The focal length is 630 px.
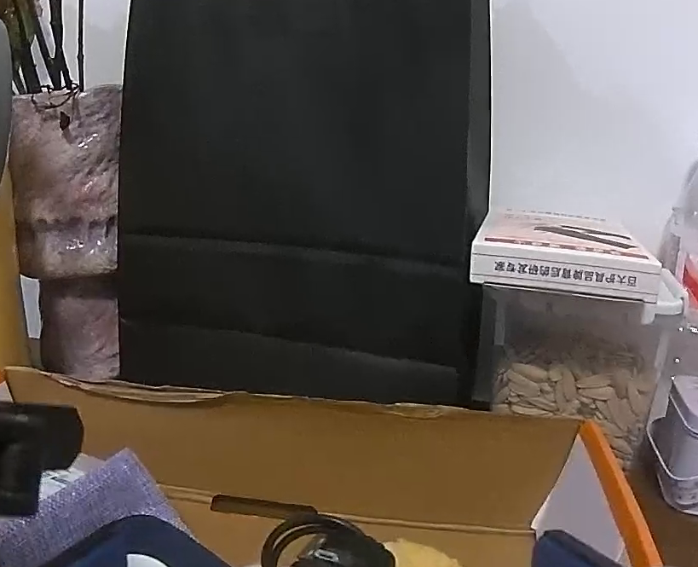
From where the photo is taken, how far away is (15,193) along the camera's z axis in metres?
0.44

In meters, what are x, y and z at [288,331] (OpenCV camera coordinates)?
(-0.040, 0.031, 0.419)

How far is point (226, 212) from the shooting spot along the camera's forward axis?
16.57 inches

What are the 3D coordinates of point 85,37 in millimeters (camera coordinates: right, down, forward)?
(-238, -236, 525)

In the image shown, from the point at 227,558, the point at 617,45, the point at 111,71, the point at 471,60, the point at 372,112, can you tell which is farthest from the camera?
the point at 111,71

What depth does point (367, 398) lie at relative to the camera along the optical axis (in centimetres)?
40.2

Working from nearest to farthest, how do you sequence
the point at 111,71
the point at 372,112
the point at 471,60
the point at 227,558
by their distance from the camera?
the point at 227,558 → the point at 471,60 → the point at 372,112 → the point at 111,71

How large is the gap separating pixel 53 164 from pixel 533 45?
364 millimetres

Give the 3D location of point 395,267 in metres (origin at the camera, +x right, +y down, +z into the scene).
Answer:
(0.028, -0.010, 0.383)

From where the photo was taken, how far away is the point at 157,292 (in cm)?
44.8

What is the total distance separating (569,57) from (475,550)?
13.56 inches

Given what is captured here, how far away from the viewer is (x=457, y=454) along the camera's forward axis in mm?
304

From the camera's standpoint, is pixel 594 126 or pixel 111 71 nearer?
pixel 594 126

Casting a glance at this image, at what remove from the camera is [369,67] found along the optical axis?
0.37m

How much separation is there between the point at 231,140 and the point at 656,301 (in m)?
0.28

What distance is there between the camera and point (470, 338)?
38.1cm

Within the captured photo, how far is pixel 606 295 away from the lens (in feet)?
0.98

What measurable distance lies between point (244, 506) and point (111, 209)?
0.839ft

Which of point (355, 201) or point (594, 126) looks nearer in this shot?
point (355, 201)

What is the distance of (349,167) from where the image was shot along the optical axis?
1.259 feet

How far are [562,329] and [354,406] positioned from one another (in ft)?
0.44

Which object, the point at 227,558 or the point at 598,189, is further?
the point at 598,189

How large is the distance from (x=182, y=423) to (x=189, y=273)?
142 millimetres
